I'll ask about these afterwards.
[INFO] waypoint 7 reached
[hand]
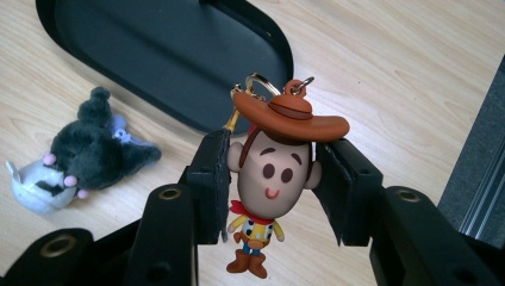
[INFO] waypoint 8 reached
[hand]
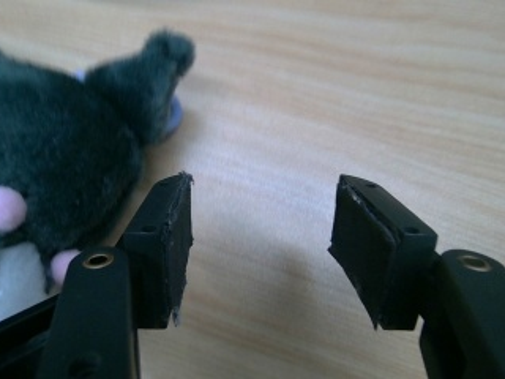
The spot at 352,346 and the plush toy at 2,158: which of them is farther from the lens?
The spot at 352,346, it's more distant.
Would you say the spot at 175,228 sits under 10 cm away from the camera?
Yep
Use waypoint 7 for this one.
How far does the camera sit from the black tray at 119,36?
The black tray at 119,36 sits about 30.1 cm away.
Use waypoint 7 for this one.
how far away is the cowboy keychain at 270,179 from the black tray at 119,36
Roughly 30.0 cm in a straight line.
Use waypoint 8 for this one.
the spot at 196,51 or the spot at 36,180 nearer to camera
Going with the spot at 36,180.
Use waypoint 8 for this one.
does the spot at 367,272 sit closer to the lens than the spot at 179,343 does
Yep
